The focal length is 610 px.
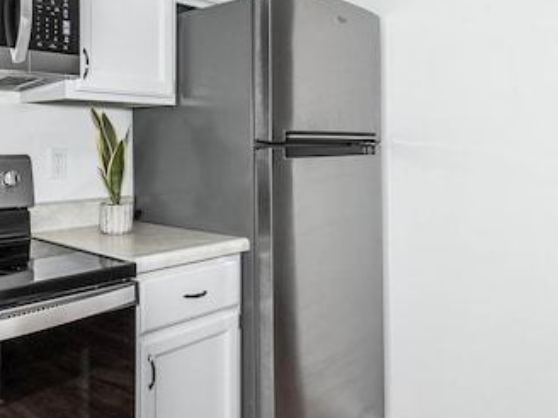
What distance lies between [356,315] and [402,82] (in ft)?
3.16

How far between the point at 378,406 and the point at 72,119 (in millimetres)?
1707

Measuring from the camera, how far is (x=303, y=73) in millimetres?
2089

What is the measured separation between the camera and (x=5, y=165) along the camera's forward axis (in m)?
1.89

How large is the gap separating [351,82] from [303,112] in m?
0.34

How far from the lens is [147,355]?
172cm

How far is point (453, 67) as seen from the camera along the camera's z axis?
8.11ft

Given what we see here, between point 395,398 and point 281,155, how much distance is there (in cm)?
129

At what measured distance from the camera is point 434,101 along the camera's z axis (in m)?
2.52

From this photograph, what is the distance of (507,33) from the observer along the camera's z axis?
2361mm

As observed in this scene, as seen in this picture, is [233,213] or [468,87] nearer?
[233,213]

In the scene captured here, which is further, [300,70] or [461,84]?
[461,84]

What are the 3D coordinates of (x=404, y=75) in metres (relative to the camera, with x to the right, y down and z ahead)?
(0.49, -0.54, 2.59)

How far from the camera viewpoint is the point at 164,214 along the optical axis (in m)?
2.28

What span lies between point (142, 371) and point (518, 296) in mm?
1430

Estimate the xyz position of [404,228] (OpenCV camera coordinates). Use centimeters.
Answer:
(50, 8, 263)

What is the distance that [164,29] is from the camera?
2157 millimetres

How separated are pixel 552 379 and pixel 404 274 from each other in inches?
25.3

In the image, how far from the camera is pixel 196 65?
216 centimetres

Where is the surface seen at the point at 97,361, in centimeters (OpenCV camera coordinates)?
(-46, 39, 149)
